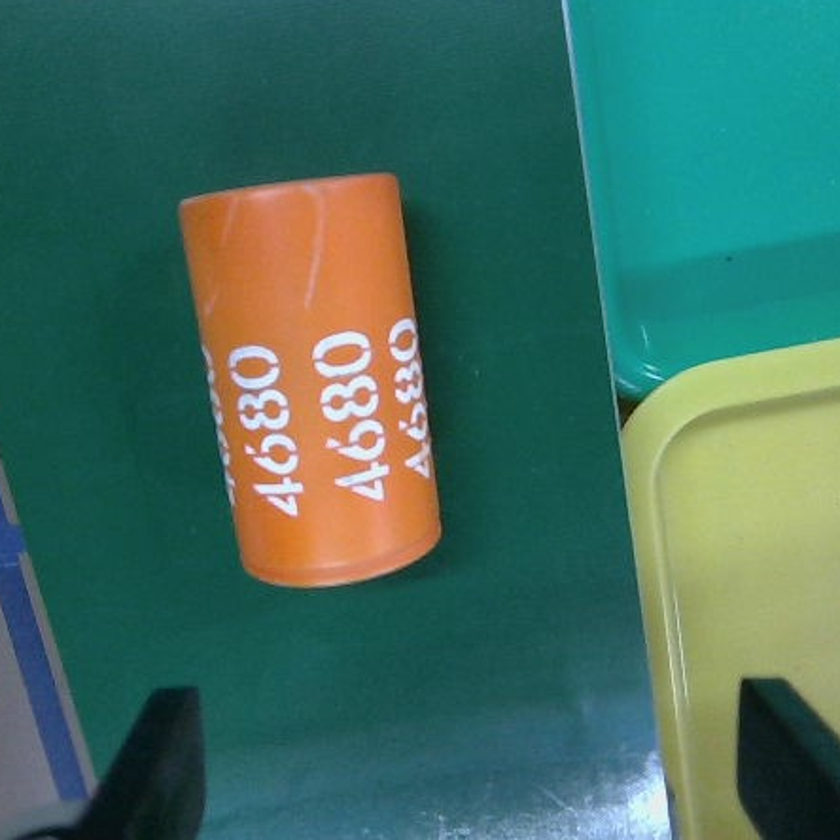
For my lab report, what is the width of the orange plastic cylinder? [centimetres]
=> Around 4.4 centimetres across.
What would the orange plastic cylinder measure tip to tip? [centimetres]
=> That's around 8.0 centimetres.
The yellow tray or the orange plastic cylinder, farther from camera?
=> The yellow tray is the more distant one.
